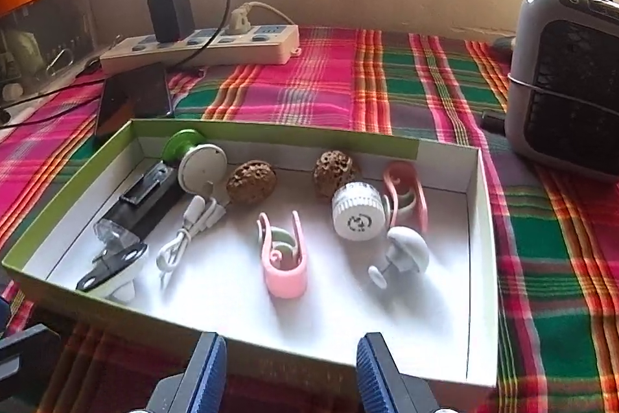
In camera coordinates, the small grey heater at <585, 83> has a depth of 19 centimetres.
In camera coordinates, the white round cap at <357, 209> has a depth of 20 centimetres.
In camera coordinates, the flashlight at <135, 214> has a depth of 22 centimetres.
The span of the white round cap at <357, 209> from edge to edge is 3 centimetres.
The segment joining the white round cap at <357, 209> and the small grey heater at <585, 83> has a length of 18 centimetres.
